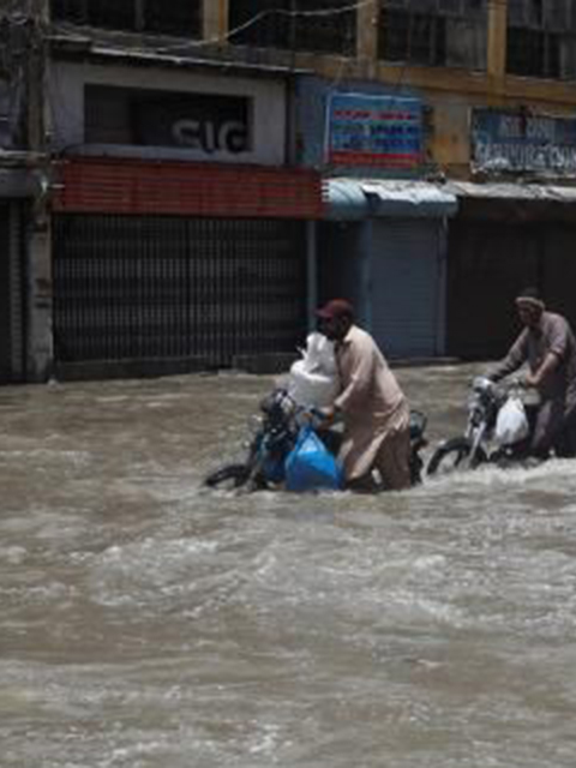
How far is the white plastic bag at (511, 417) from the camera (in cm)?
1225.8
